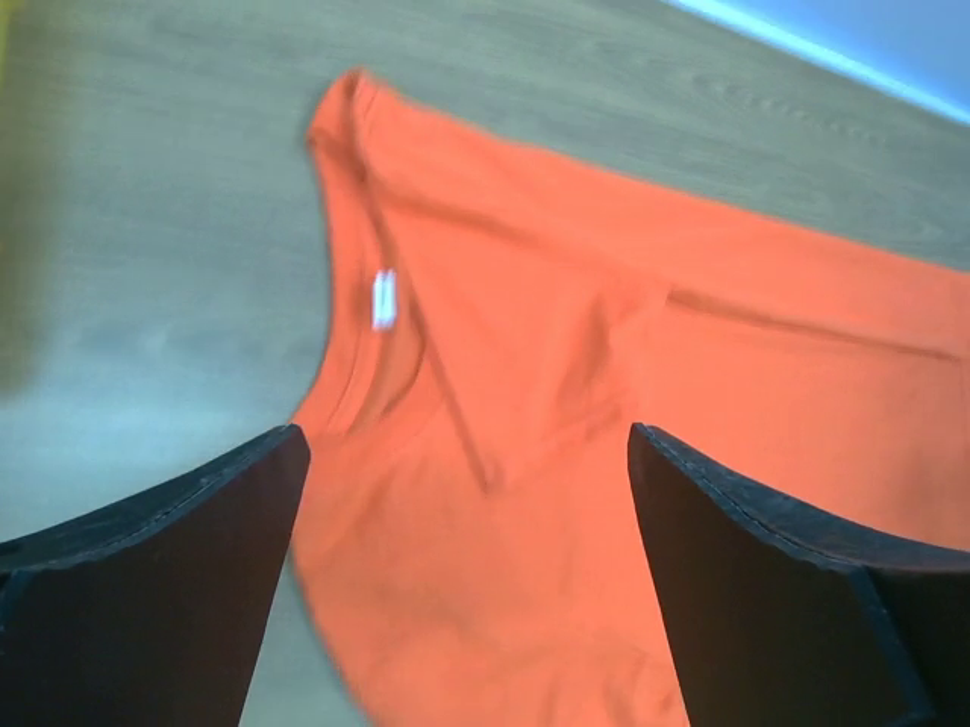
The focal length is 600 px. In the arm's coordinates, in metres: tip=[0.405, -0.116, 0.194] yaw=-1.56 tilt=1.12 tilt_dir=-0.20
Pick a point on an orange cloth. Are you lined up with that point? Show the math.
Orange cloth: pixel (581, 302)
Where the gripper would land, going straight down: (341, 461)
Error right in the image ≈ 0.147 m
Error up in the image ≈ 0.102 m
Image right, in the arm's axes = (cos(yaw), sin(yaw)) = (cos(-1.56), sin(-1.56)) = (0.011, -1.000)
Image up, in the arm's axes = (-sin(yaw), cos(yaw)) = (1.000, 0.011)
Move = error right · image right + error up · image up = 0.147 · (0.011, -1.000) + 0.102 · (1.000, 0.011) = (0.104, -0.146) m
Target = tip + move = (0.405, -0.116) + (0.104, -0.146) = (0.509, -0.262) m
Length of the move = √(0.104² + (-0.146)²) = 0.179 m
Lined up (within 0.02 m)? 0.179 ≥ 0.02, so no
